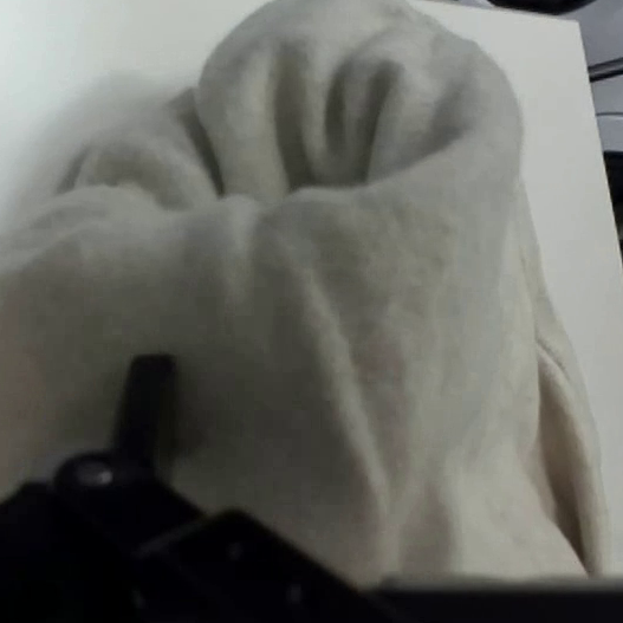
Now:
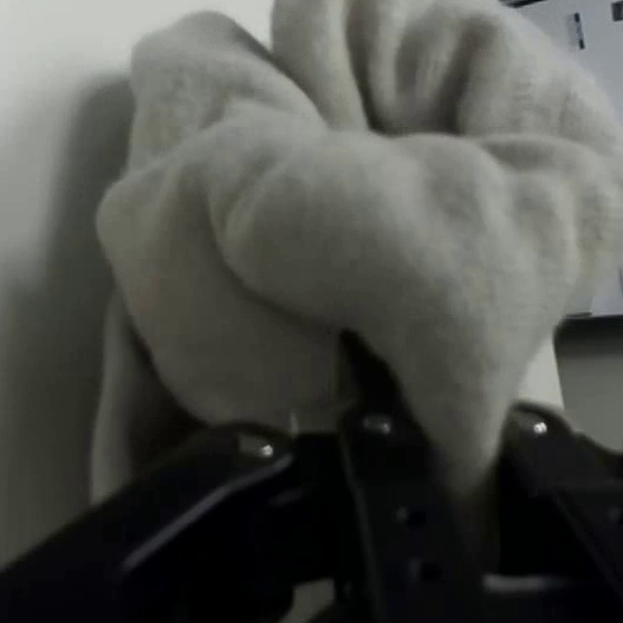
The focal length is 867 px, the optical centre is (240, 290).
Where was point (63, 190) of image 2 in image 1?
hidden
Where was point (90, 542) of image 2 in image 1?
on the gripper
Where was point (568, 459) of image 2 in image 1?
on the gripper
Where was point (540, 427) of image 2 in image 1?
on the gripper
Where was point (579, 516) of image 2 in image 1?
on the gripper
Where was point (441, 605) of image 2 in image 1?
on the gripper
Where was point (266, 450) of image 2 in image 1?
on the gripper
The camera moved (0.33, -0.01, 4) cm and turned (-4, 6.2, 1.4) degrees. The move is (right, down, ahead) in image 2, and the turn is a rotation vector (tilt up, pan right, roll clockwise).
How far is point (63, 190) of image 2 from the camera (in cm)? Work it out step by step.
Same point in image 1: hidden, so can't triangulate
Depth: about 22.9 cm
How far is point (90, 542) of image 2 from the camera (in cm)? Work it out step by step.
Same point in image 1: it moves with the camera, so can't triangulate
Depth: about 10.0 cm
